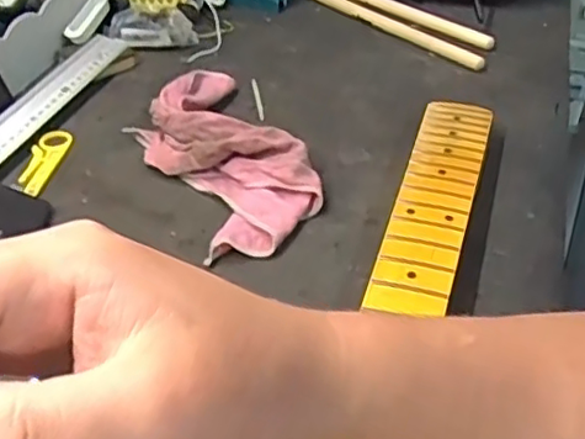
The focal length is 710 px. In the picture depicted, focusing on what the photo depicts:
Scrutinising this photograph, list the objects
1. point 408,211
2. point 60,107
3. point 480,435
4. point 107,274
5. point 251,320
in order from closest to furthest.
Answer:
point 107,274 < point 251,320 < point 480,435 < point 408,211 < point 60,107

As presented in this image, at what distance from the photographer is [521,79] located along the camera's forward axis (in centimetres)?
68.2

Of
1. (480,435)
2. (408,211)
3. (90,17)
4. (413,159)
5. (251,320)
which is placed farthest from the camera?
(90,17)

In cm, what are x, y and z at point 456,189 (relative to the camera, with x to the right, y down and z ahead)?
(11.9, -2.2, 51.2)

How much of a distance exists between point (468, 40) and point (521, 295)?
0.343 metres

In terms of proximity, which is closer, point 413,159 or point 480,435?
point 480,435

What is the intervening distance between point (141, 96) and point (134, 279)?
0.479 meters

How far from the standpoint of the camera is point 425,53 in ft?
2.386

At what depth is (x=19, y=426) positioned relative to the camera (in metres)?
0.184

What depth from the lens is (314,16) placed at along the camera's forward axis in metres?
0.794

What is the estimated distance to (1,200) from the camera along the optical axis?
0.511 meters

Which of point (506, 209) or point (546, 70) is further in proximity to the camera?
point (546, 70)

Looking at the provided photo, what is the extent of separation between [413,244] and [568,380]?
0.163 m

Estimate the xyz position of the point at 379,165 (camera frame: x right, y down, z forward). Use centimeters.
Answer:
(7.2, -4.4, 58.0)

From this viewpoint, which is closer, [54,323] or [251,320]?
[54,323]

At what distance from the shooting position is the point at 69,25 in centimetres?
71.5

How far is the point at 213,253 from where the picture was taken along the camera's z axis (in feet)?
1.623

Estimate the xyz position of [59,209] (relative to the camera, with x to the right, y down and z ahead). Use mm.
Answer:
(-171, -9, 541)

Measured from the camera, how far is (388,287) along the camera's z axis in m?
0.435

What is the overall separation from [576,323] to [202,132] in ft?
1.031

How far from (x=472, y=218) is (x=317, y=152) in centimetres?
15.5

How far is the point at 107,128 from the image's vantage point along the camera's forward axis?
1.997 ft

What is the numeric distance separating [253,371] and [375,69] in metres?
0.542
